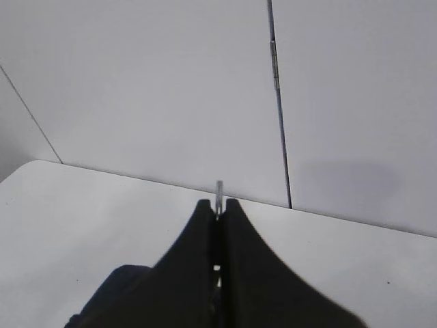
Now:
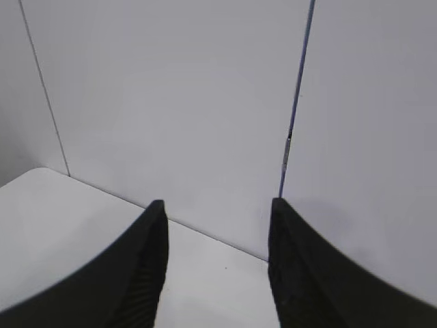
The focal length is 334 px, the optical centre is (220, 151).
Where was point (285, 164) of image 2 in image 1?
[276, 77]
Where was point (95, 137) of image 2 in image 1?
[68, 110]
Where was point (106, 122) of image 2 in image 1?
[72, 88]
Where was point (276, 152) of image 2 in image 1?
[262, 65]
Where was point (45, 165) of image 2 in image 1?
[35, 158]
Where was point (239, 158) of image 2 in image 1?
[221, 87]
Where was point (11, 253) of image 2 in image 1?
[7, 251]
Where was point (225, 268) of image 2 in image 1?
hidden
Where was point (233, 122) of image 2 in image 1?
[202, 41]
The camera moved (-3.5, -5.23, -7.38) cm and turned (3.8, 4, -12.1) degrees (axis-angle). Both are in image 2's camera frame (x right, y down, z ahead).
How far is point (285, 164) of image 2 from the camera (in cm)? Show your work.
Match in image 1: (276, 77)
Lens distortion: small
Corrected for the turn = (276, 77) rotated by (-3.8, -4, 12.1) degrees = (264, 111)
Disparity in y = 111 − 164 = -53 px
Pixels from centre = 111 − 151 = -40 px
Depth = (focal length × move down − pixels from centre × move ahead) ÷ disparity = (334 × (-5.23) − (-40) × (-7.38)) ÷ (-53) = (-1746.82 − 295.2) ÷ (-53) = -2042.02 ÷ (-53) = 38.5 cm
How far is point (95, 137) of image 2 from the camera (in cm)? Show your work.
Match in image 1: (68, 110)
Lens distortion: small
Corrected for the turn = (68, 110) rotated by (-3.8, -4, 12.1) degrees = (51, 97)
Disparity in x = 51 − 95 = -44 px
Pixels from centre = 51 − 220 = -169 px
Depth = (focal length × move right − pixels from centre × move ahead) ÷ disparity = (334 × (-3.5) − (-169) × (-7.38)) ÷ (-44) = (-1169 − 1247.22) ÷ (-44) = -2416.22 ÷ (-44) = 54.9 cm
